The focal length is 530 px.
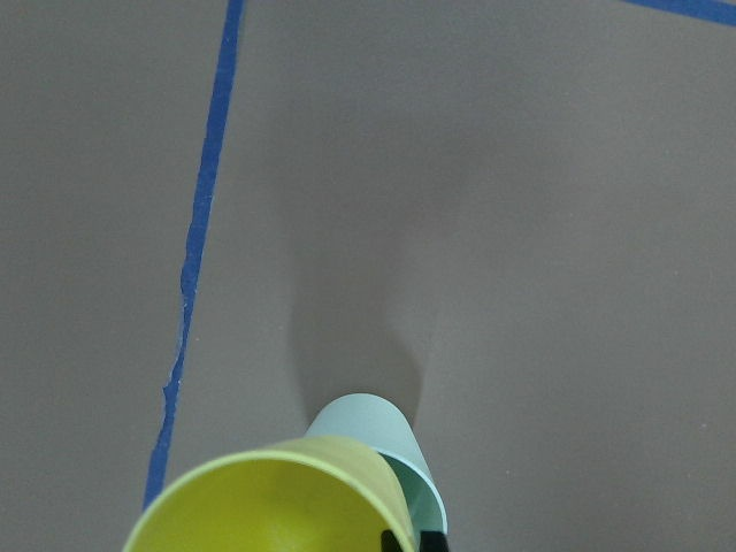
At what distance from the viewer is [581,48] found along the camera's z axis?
272mm

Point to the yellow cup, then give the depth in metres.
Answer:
(271, 500), 0.198 metres

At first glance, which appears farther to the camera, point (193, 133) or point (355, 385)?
point (355, 385)

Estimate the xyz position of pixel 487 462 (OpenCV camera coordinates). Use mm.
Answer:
(70, 111, 312)

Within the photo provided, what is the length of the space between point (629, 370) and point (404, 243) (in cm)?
14.8

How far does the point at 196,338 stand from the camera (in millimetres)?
301

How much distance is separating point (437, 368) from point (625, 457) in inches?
4.86

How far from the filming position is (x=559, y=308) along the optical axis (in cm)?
29.6

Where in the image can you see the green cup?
[366,421]

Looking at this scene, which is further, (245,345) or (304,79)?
(245,345)

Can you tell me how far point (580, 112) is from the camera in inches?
10.92

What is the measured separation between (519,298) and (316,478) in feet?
0.51

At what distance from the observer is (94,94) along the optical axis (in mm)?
279

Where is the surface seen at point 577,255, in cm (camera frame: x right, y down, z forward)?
(11.5, -1.0, 29.1)

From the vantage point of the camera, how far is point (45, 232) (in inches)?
11.51

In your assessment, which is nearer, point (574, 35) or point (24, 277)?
point (574, 35)

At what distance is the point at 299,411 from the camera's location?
0.31 m

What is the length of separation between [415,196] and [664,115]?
0.14 metres

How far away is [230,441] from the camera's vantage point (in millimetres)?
312
